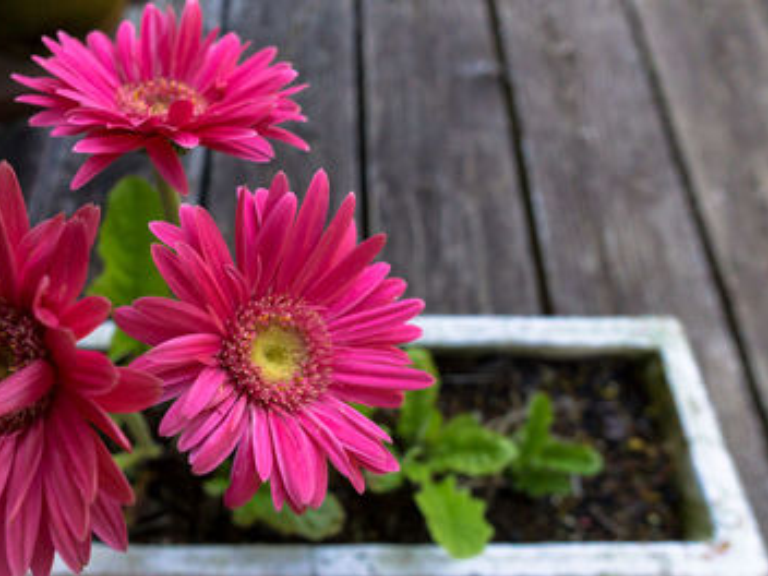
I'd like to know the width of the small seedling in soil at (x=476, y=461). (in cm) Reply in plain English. 9.2 cm, roughly.
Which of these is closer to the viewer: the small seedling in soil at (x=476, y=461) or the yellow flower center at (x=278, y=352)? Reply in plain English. It's the yellow flower center.
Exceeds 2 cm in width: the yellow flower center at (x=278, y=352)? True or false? True.
